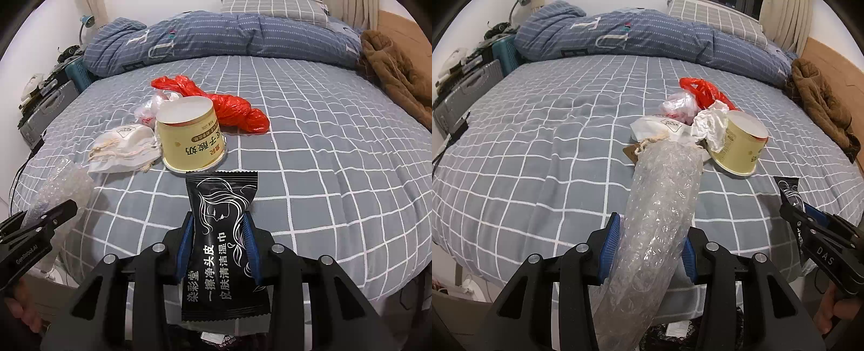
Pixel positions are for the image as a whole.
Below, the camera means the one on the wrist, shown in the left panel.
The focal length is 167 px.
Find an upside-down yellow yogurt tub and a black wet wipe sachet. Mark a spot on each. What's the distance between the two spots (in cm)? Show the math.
Upside-down yellow yogurt tub: pixel (191, 137), depth: about 16.4 cm
Black wet wipe sachet: pixel (221, 243), depth: about 10.3 cm
Gap in the image plane: about 8.8 cm
Depth gap = 16.4 - 10.3 = 6.1 cm
Straight-line distance = sqrt(gap in the image plane^2 + depth gap^2) = sqrt(8.8^2 + 6.1^2) = 10.7 cm
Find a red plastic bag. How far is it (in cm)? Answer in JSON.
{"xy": [229, 108], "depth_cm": 21.0}
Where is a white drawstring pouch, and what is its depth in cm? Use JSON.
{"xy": [124, 151], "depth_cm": 20.1}
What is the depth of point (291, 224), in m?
0.142
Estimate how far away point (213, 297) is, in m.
0.079
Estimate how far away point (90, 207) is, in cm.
17.8
